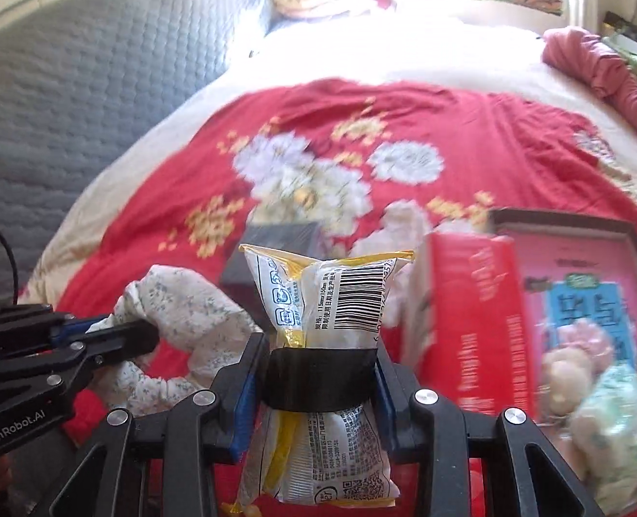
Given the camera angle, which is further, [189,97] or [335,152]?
[189,97]

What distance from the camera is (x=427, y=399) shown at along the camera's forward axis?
7.4cm

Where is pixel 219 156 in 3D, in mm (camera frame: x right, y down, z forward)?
(-174, -180, 488)

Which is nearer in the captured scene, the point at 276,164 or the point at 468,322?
the point at 468,322

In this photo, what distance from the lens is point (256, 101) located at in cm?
58.5

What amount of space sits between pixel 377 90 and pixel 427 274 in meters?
0.492

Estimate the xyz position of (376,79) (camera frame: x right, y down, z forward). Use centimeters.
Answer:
(13.8, -42.7, 61.4)

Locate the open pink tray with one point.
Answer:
(581,266)

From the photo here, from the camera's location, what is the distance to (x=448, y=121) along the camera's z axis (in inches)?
17.44

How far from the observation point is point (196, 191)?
1.407 feet

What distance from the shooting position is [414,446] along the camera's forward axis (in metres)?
0.063

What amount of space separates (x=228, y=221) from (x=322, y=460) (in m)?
0.330

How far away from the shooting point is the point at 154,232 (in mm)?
401

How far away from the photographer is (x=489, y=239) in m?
0.180

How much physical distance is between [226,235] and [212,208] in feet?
0.211

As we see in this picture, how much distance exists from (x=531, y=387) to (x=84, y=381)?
0.721ft

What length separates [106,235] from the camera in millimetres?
406
